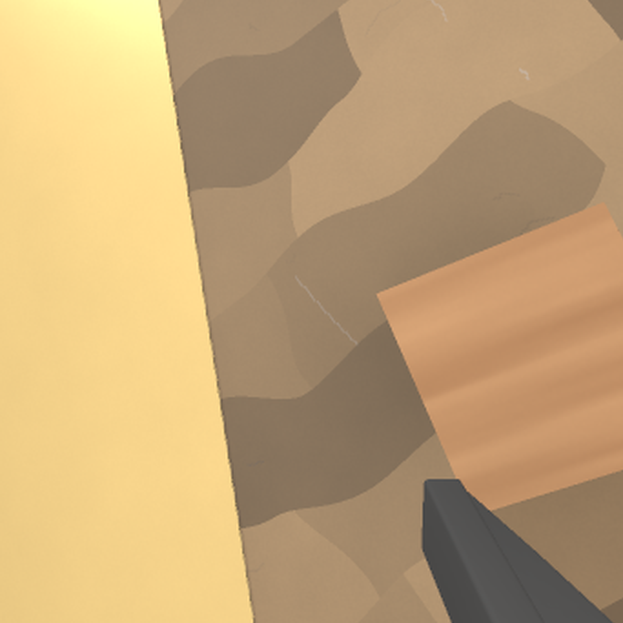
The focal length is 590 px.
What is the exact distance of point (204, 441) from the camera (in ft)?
0.524

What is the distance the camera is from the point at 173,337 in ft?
0.524

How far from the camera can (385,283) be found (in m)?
0.151

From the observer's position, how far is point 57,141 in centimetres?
16.3

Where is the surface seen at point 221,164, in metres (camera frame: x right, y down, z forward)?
(-0.025, -0.041, 0.156)

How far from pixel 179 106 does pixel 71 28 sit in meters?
0.043

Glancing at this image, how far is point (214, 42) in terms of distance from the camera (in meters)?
0.155

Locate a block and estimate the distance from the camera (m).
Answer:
[547, 361], 0.106 m

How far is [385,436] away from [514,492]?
4.7cm

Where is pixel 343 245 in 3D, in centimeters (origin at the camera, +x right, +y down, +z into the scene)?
(0.8, -1.8, 15.2)

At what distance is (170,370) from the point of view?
160 millimetres

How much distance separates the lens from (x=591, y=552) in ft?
0.481

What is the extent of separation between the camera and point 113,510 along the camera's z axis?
0.541ft

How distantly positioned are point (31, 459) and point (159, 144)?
0.321 feet
